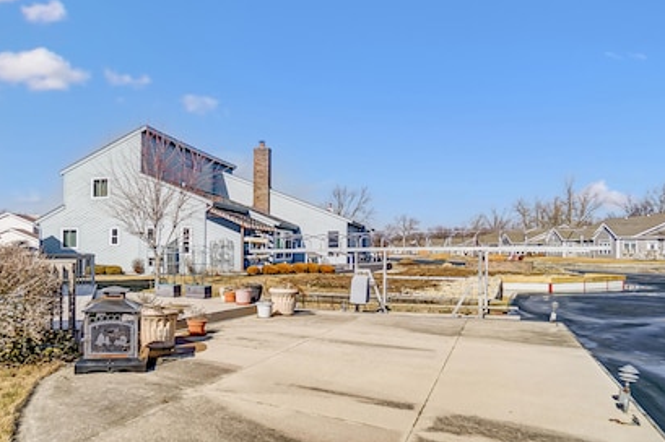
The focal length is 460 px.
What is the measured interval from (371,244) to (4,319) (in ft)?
136

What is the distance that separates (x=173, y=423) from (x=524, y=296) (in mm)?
23832

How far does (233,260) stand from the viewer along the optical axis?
85.7 ft

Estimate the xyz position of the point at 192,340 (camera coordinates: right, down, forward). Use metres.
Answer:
(-2.71, 2.30, 8.47)

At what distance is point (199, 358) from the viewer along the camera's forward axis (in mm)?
7180

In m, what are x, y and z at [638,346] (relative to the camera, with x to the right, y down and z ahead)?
(7.55, 3.18, 12.33)

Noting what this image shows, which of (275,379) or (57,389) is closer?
(57,389)

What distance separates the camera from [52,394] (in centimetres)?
507

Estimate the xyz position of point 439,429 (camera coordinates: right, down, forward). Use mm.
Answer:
(1074, 2157, 4820)

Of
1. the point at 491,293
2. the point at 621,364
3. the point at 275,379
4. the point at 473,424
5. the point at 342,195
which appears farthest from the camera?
the point at 342,195

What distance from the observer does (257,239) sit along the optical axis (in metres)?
27.4

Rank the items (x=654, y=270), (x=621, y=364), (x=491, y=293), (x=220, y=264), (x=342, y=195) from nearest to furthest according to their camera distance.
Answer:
(x=621, y=364) → (x=491, y=293) → (x=220, y=264) → (x=654, y=270) → (x=342, y=195)

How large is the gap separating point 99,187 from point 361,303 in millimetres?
20832

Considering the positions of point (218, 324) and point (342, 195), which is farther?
point (342, 195)

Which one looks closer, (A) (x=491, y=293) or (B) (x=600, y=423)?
(B) (x=600, y=423)

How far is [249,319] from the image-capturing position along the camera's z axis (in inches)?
448

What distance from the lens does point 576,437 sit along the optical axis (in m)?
4.89

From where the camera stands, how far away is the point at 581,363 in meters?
8.14

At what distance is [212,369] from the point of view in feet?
21.4

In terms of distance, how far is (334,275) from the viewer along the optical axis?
26626 millimetres

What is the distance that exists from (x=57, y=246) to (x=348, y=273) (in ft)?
58.8

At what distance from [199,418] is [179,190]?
18.8m

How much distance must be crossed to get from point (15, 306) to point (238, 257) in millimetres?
20171
